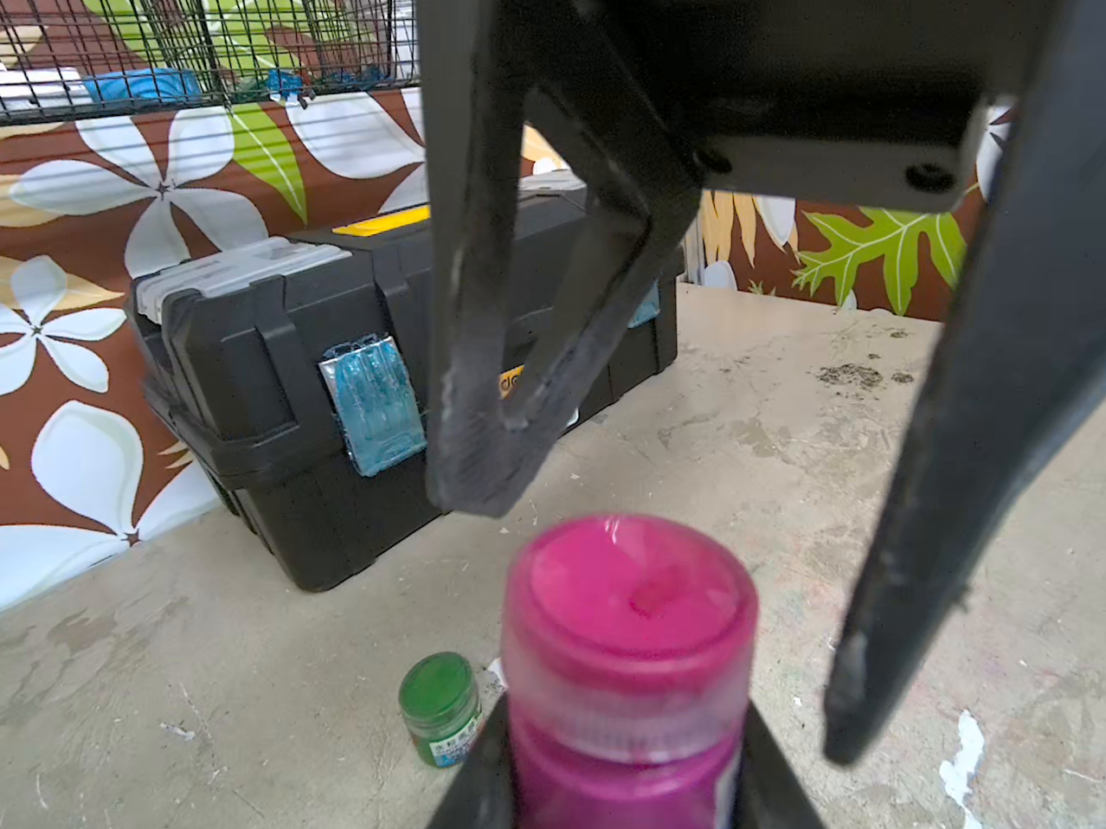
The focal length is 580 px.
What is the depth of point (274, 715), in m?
0.306
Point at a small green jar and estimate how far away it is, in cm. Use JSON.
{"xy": [436, 692], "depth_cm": 26.3}
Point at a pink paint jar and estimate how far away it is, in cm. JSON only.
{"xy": [632, 598], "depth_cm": 7.0}
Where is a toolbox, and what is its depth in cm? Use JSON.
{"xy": [240, 321], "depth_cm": 31.1}
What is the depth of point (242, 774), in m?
0.279
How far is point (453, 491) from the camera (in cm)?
8.8
